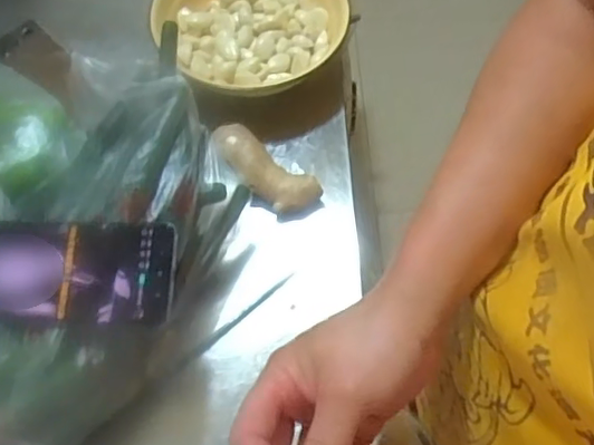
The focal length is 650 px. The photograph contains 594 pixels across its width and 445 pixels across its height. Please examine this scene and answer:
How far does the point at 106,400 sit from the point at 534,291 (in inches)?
12.26

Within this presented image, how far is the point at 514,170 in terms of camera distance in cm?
36.2

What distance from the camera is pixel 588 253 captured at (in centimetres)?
27.7

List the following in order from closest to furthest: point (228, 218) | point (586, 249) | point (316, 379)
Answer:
point (586, 249) → point (316, 379) → point (228, 218)

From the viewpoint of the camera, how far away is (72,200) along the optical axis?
1.690 ft

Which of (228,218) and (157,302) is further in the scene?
(228,218)

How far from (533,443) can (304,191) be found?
0.331 meters

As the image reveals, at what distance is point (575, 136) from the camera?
0.359 meters

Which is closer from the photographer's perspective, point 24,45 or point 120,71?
point 120,71

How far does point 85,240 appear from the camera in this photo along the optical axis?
477 mm

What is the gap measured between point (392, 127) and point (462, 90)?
0.262 meters

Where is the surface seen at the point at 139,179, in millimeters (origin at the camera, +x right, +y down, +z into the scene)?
(-124, -35, 501)

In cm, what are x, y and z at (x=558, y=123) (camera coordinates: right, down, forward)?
(14.3, -5.6, 35.9)

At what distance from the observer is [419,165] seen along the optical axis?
156.4 centimetres

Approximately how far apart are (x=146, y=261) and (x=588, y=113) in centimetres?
30.2

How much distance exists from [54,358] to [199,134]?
0.691ft

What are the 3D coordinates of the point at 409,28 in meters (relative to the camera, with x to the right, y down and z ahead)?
(0.330, -0.578, 1.883)

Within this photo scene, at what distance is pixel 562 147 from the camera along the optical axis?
0.361 metres

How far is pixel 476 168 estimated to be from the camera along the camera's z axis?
363mm

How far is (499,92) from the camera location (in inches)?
14.55

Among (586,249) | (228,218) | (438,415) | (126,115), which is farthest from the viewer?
(228,218)

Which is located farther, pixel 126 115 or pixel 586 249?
pixel 126 115

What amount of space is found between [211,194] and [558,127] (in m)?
0.287
